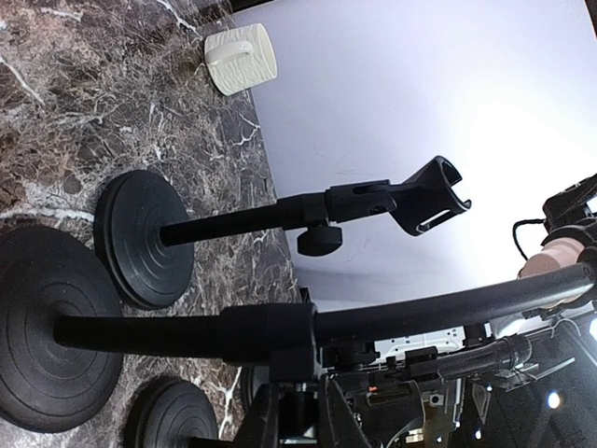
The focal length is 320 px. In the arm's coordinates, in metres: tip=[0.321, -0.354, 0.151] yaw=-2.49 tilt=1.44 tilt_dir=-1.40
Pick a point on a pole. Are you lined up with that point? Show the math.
Pole: pixel (168, 331)
Spot straight below the gripper: (55, 375)
Gap right in the image ≈ -0.006 m (measured in the arm's xy plane; from this camera angle, the point appears right of the landing spot)
Gap up in the image ≈ 0.023 m
Image right, in the arm's axes = (cos(yaw), sin(yaw)) = (cos(-2.49), sin(-2.49)) = (-0.795, -0.606)
Image up, in the arm's axes = (-sin(yaw), cos(yaw)) = (0.606, -0.795)
Move = gap right × image right + gap up × image up = -0.006 × (-0.795, -0.606) + 0.023 × (0.606, -0.795) = (0.019, -0.015) m
Goal = tip + move = (0.321, -0.354) + (0.019, -0.015) = (0.340, -0.369) m
Distance to move = √(0.019² + (-0.015)²) = 0.024 m
Lined up (within 0.02 m)? 0.024 ≥ 0.02, so no
